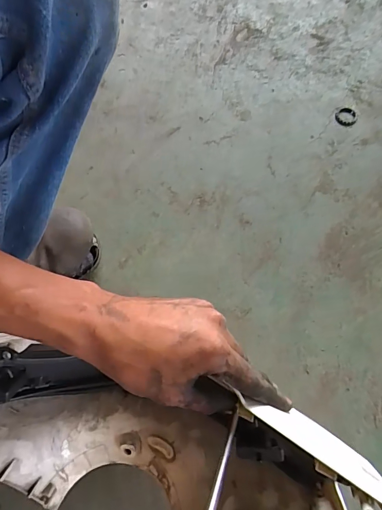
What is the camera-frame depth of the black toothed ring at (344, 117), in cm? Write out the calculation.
Opposite edges: (334, 117), (356, 117)
Actual size parallel to the image plane ~ 3.9 cm
Apparent size = 356 - 334 = 22 px
Focal length ~ 370 px
Depth = focal length * actual size / apparent size = 370 * 3.9 / 22 = 65.6 cm
